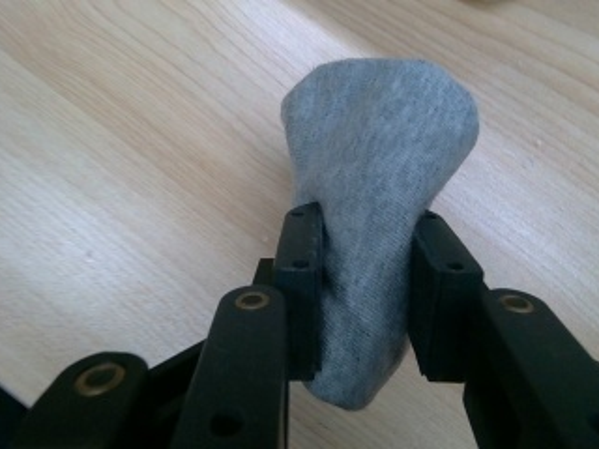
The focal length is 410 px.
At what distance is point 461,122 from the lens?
82 mm

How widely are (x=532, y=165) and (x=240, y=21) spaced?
5.12 inches

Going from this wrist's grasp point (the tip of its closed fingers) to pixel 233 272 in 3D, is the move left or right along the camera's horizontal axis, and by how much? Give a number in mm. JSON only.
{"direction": "left", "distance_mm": 41}

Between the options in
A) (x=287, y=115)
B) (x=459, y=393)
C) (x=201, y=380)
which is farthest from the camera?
(x=459, y=393)

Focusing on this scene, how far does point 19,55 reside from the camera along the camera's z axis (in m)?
0.163

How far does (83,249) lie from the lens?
0.504 ft

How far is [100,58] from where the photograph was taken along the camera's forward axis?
162mm

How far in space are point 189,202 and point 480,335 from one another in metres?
0.116

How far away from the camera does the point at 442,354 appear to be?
0.076m

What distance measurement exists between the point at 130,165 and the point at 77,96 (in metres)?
0.034

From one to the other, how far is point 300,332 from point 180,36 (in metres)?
0.137

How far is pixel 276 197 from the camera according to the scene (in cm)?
15.5

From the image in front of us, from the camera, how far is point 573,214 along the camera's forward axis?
0.153 meters

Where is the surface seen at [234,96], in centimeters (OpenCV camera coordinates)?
(-2.5, -5.0, 16.0)

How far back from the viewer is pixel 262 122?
159 millimetres

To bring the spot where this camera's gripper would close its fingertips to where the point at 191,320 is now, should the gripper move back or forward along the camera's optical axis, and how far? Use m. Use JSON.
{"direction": "forward", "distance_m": 0.038}

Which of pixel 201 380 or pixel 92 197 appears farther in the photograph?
pixel 92 197

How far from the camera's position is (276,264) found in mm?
75

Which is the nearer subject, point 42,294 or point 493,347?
point 493,347

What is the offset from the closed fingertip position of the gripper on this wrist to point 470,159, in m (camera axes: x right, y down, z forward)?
(0.051, -0.032, 0.045)

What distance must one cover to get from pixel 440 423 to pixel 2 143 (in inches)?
7.57

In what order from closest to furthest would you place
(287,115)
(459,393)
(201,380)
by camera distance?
(201,380)
(287,115)
(459,393)

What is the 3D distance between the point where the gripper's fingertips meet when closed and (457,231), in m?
0.060

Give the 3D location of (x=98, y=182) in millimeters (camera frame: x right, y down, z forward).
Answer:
(-75, -16, 156)

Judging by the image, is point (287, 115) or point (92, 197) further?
point (92, 197)

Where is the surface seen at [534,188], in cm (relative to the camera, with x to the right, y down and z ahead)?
(9.3, -1.4, 15.4)

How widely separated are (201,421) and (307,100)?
7.4cm
